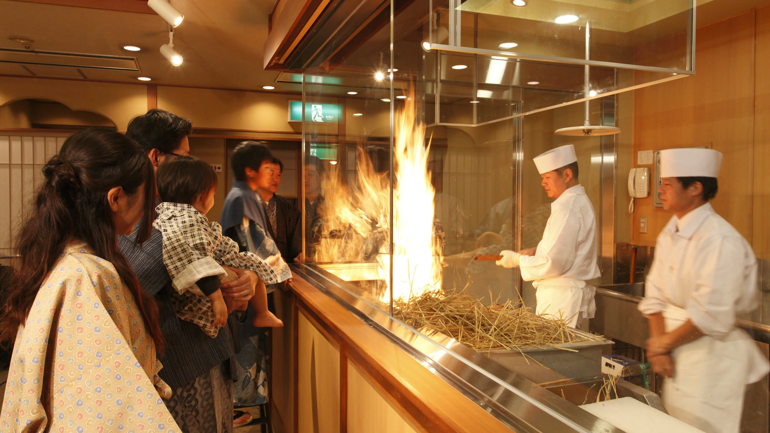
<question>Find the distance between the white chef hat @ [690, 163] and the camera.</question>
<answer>About 2.255m.</answer>
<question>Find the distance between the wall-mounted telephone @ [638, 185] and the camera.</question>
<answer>About 2.470m.</answer>
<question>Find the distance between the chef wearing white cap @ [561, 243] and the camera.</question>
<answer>About 3.353m.</answer>
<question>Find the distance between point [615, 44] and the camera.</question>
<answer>About 3.056m.</answer>
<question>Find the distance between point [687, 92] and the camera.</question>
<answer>About 2.339m.</answer>
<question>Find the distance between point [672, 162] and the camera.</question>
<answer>About 2.304m.</answer>
